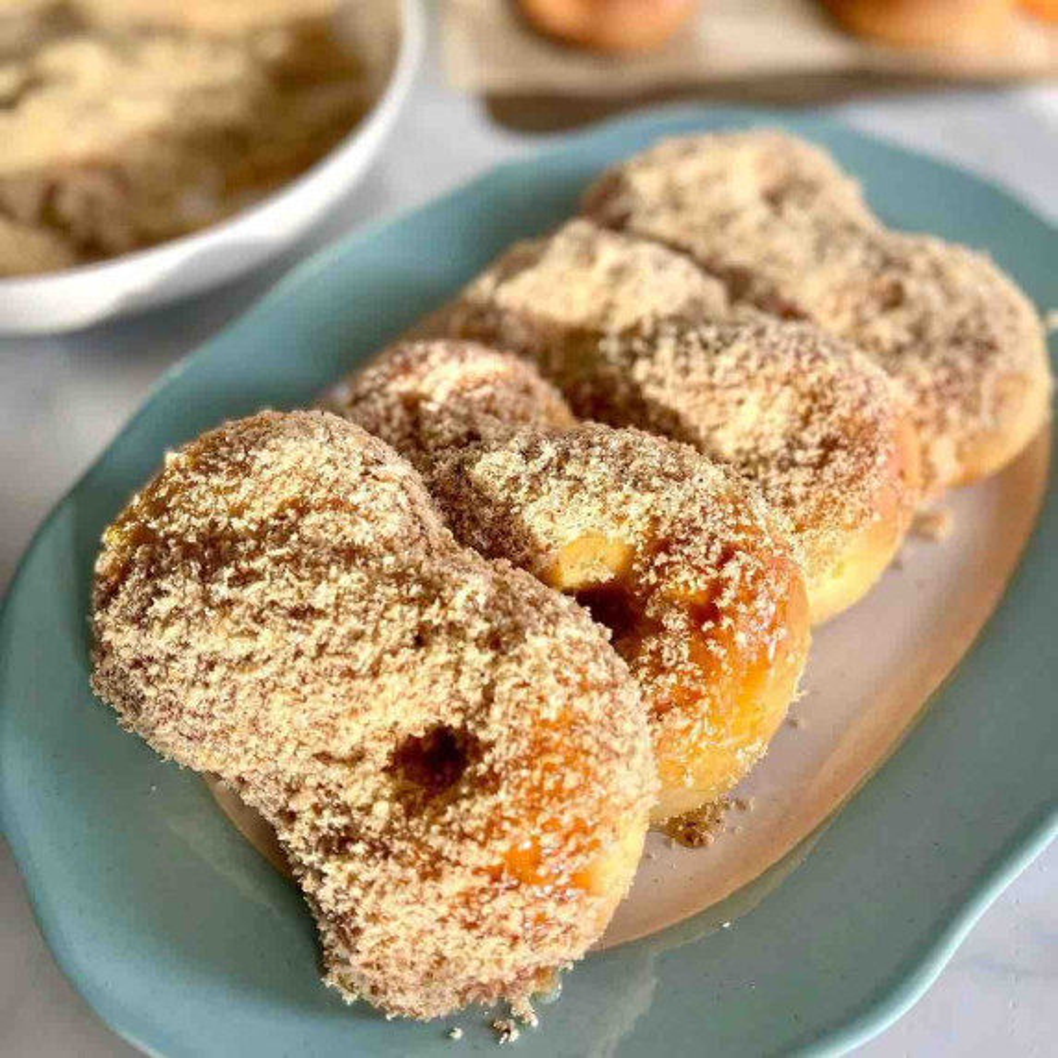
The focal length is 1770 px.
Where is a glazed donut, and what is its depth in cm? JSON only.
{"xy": [381, 707], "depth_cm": 29.9}
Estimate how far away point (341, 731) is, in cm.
30.2
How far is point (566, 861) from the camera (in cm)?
29.5
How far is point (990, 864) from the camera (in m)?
0.33
